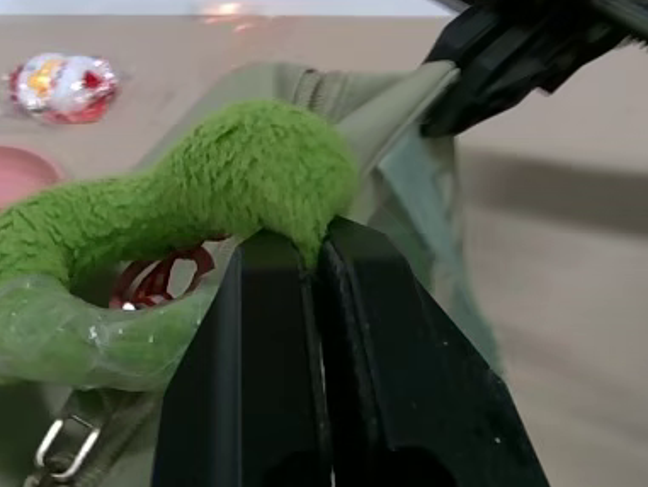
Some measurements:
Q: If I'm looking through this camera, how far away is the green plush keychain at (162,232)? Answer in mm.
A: It's 112 millimeters away.
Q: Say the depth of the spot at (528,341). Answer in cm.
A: Roughly 31.7 centimeters from the viewpoint.
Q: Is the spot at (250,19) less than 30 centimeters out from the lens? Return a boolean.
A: False
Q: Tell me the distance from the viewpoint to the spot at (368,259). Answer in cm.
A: Close to 8.0 centimeters.
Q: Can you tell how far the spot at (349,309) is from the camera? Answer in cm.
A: The depth is 7.4 centimeters.
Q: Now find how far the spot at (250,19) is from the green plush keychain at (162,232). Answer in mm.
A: Roughly 606 millimeters in a straight line.
